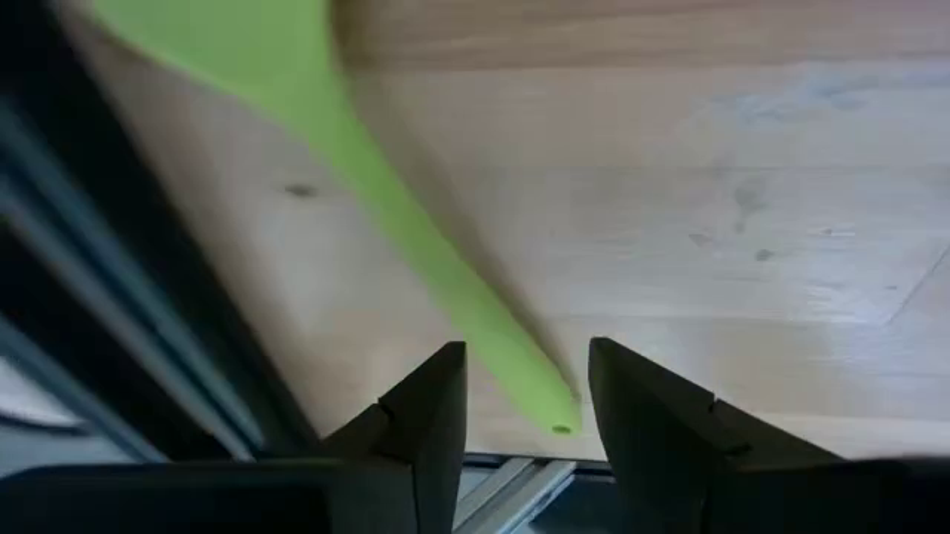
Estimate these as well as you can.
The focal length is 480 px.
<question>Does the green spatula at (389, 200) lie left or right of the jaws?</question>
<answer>left</answer>
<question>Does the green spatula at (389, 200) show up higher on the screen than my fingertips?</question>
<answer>yes</answer>
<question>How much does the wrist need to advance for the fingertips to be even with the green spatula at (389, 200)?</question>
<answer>0.6 in</answer>
